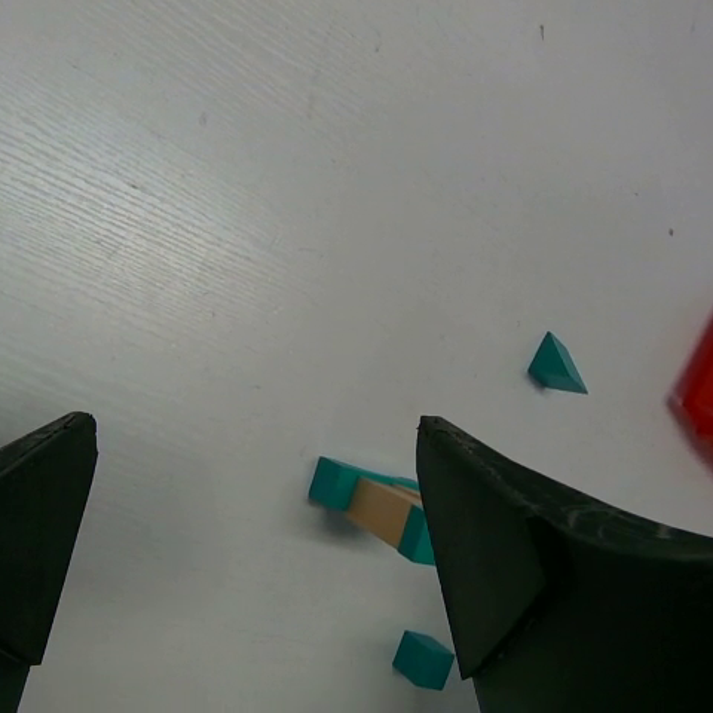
Facing the camera, which way do I nudge the teal block located at x=554, y=370 so it gets nearer the teal-green block located at x=415, y=548, my left or right?
Answer: Right.
In an image editor, if I drag the gripper horizontally until it overlaps the teal-green block located at x=415, y=548, which direction, left or right, do I drag?
Answer: Right.
